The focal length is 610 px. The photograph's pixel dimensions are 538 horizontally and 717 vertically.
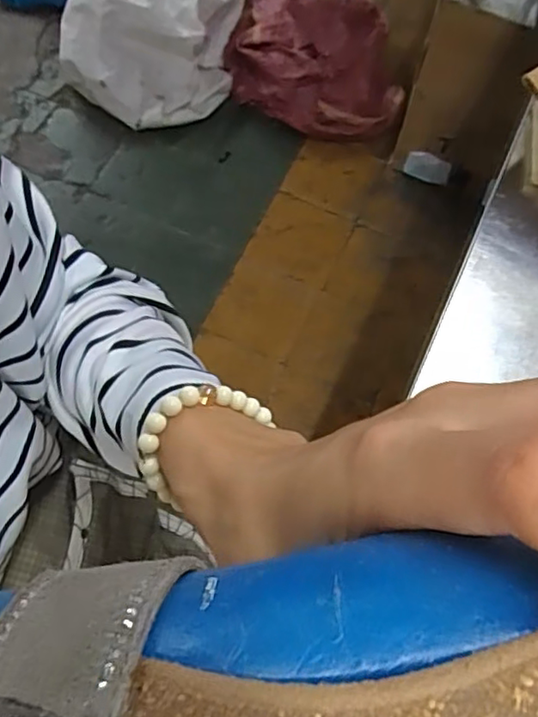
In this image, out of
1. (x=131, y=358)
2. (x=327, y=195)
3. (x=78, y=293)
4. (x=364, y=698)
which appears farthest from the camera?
(x=327, y=195)

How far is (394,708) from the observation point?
0.255 ft

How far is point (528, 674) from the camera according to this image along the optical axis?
81 millimetres

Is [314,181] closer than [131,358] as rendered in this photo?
No

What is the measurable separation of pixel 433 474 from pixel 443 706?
42mm

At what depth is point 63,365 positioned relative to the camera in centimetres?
29.3

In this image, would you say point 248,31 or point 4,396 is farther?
point 248,31

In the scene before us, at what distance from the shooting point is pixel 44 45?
5.312 ft

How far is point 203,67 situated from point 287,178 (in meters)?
0.380

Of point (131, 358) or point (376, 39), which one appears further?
point (376, 39)

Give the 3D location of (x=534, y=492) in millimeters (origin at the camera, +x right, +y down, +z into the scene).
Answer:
(39, 19, 87)

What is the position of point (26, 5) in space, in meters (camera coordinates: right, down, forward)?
(-0.642, -0.928, 1.651)

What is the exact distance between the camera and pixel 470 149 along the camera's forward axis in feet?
4.488

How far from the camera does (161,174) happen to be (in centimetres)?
152.8

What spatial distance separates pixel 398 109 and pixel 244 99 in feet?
1.278

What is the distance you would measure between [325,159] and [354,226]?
221mm

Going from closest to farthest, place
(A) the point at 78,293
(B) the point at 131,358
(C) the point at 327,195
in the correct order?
(B) the point at 131,358 < (A) the point at 78,293 < (C) the point at 327,195

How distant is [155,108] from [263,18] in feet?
1.192

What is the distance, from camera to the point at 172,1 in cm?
149.7

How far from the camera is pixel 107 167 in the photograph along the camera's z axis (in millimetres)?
1553

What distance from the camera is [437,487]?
110 millimetres

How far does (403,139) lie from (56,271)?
1367mm

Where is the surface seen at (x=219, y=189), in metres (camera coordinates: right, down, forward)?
(-0.123, -0.414, 1.522)
